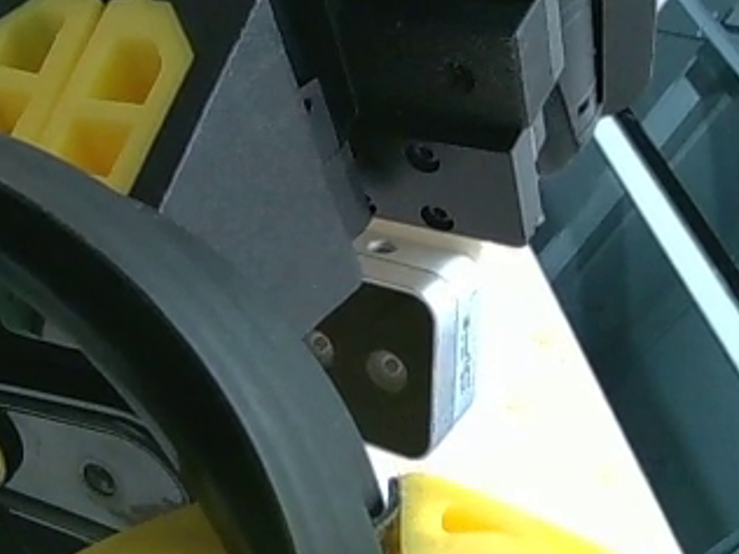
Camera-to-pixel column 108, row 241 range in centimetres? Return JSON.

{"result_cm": 7.1}

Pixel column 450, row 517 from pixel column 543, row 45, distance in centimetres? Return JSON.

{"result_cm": 8.2}

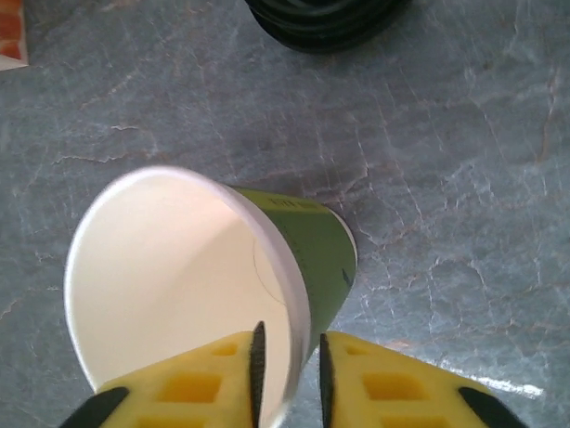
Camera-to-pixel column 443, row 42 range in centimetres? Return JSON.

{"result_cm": 16.9}

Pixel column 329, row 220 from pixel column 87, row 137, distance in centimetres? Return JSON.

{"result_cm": 19.8}

